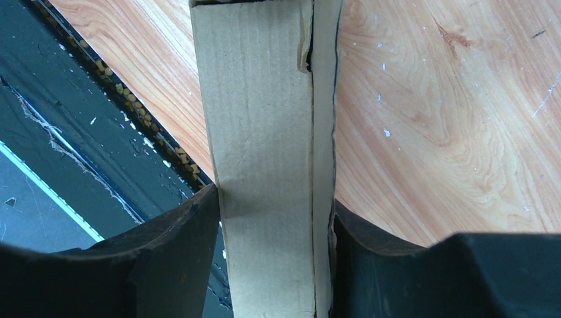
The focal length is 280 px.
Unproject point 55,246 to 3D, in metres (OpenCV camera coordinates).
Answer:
(-0.237, 0.095, 0.300)

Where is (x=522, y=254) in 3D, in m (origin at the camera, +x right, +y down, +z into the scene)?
(0.028, 0.011, 0.032)

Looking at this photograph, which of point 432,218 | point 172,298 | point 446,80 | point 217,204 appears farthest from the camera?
point 432,218

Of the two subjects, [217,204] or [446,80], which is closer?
[217,204]

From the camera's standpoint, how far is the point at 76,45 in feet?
0.726

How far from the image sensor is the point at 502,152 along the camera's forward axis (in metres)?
0.199

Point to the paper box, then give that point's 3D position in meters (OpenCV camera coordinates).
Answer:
(261, 132), at (-0.007, -0.011, 0.120)

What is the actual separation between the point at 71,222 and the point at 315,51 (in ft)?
0.995

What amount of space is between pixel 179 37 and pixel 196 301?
179 millimetres

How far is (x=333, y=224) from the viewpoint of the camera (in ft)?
0.302

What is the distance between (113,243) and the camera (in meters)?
0.075

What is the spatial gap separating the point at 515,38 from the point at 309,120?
0.158 meters

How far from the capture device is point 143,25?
0.672 ft

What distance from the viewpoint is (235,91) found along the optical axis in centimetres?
11.6

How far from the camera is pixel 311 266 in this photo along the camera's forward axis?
0.139 m

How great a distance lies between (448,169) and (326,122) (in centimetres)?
14.1

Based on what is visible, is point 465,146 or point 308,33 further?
point 465,146

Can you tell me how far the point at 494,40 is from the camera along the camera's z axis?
0.176m
